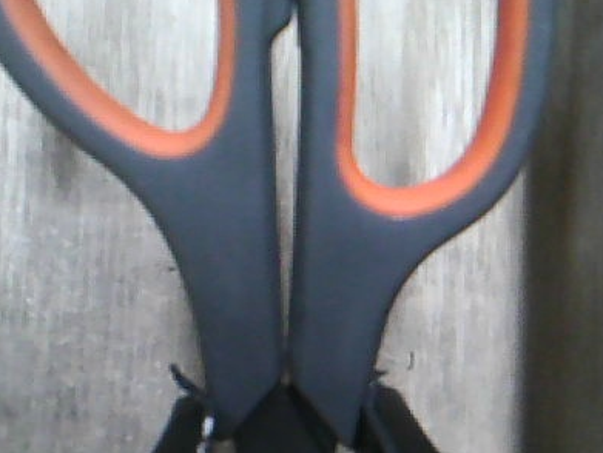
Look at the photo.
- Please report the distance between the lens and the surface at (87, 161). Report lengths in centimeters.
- 15.2 cm.
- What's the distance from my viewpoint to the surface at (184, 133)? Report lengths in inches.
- The camera is 3.9 in from the surface at (184, 133).
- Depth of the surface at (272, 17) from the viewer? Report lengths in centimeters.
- I'd estimate 9.7 cm.
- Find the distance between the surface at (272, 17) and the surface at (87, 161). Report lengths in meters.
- Looks like 0.069 m.
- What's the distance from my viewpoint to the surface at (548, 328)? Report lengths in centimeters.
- It's 16.9 cm away.
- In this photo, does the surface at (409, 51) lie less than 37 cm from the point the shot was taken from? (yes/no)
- Yes
